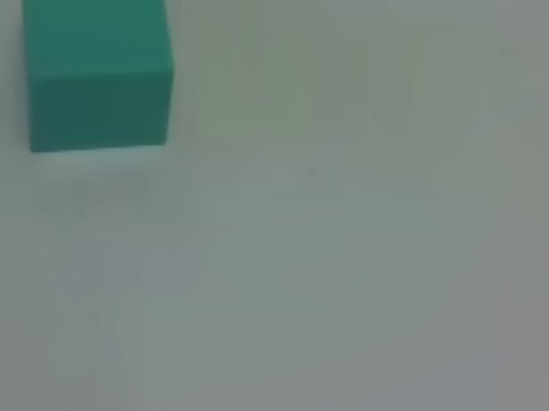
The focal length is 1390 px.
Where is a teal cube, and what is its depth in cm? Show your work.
Position in the image: (95, 54)
Edges: (23, 59), (170, 50)
Size in the image = sqrt((170 - 23)**2 + (59 - 50)**2) = 147 px
Actual size ~ 4.0 cm
Distance from the camera = focal length * actual size / size in the image = 1390 * 4.0 / 147 = 37.8 cm
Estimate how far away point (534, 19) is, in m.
0.45
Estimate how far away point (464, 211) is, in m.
0.40
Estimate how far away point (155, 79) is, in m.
0.38
